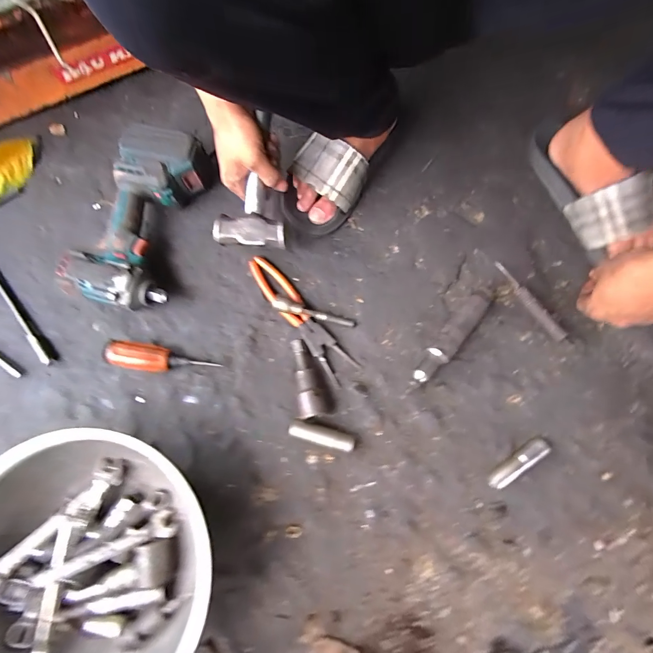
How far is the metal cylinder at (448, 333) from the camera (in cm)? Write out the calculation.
Edge pixels: (487, 292), (416, 383)
True size across the view: about 15.1 cm
Size in the image = sqrt((487 - 416)^2 + (383 - 292)^2) = 115 px
Focal length: about 350 px
Depth = focal length * true size / size in the image = 350 * 15.1 / 115 = 46.0 cm
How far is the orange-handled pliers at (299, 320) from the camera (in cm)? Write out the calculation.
Edge pixels: (247, 264), (340, 384)
True size across the view: about 21.1 cm
Size in the image = sqrt((340 - 247)^2 + (384 - 264)^2) = 152 px
Depth = focal length * true size / size in the image = 350 * 21.1 / 152 = 48.6 cm
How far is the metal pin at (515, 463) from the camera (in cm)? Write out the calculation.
Edge pixels: (488, 486), (547, 441)
True size across the view: about 8.8 cm
Size in the image = sqrt((547 - 488)^2 + (486 - 441)^2) = 74 px
Depth = focal length * true size / size in the image = 350 * 8.8 / 74 = 41.6 cm
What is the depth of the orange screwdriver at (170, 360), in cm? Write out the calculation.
Edge pixels: (104, 350), (223, 366)
True size across the view: about 15.9 cm
Size in the image = sqrt((223 - 104)^2 + (366 - 350)^2) = 120 px
Depth = focal length * true size / size in the image = 350 * 15.9 / 120 = 46.4 cm
